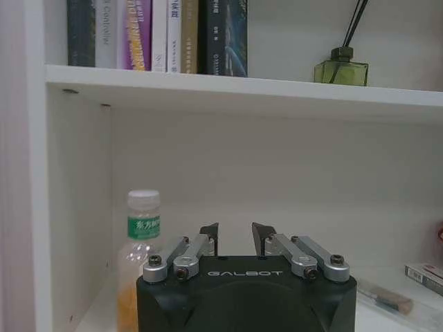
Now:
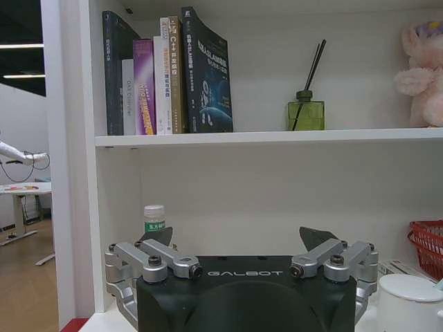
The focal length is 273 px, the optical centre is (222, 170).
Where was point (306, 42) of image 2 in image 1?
out of view
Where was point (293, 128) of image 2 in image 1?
hidden
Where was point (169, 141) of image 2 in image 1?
[182, 84]
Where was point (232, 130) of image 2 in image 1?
hidden
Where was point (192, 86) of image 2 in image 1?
[215, 4]
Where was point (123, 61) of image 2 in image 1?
out of view
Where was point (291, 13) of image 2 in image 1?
out of view
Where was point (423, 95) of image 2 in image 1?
out of view
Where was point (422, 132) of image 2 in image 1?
out of view
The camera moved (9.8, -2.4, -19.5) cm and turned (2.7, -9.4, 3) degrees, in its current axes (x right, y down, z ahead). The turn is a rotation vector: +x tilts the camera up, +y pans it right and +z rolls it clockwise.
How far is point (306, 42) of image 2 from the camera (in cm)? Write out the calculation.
Same point in image 1: out of view, so can't triangulate
Depth ≈ 70.5 cm
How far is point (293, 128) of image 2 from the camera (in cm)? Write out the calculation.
Same point in image 1: hidden, so can't triangulate
Depth ≈ 67.7 cm
